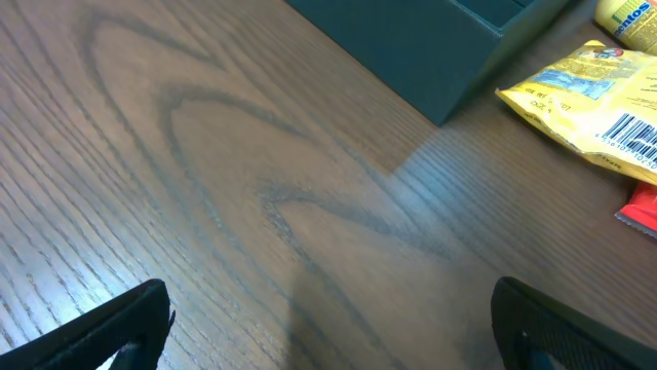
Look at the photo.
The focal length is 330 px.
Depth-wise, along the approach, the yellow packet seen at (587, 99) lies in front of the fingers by fourteen centimetres.
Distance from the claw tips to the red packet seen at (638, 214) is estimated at twenty-three centimetres.
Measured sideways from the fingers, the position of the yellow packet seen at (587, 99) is seventeen centimetres right.
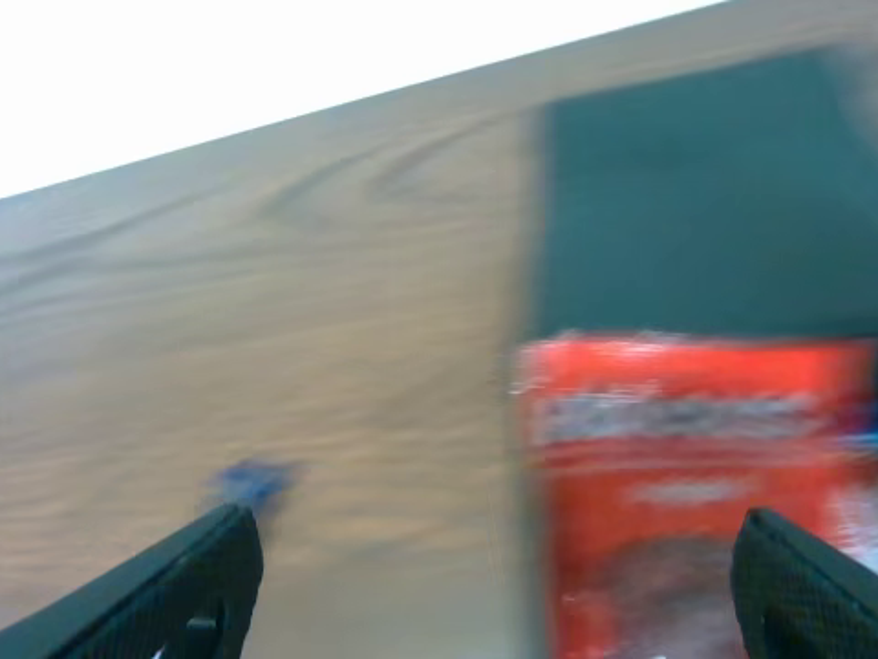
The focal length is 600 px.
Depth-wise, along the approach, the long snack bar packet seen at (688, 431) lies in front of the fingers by ten centimetres.
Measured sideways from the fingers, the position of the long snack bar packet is seven centimetres right.
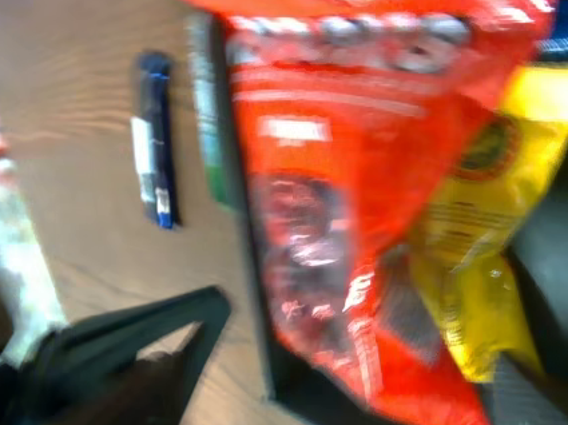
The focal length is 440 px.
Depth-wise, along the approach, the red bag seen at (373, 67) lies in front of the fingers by six centimetres.
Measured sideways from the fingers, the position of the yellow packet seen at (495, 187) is six centimetres right.
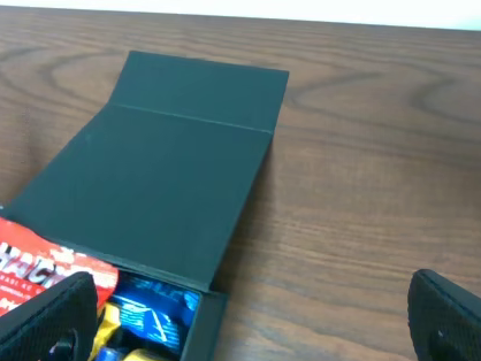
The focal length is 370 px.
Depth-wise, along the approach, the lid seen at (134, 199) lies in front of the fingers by twenty-one centimetres.
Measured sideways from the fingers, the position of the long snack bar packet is eighteen centimetres left.
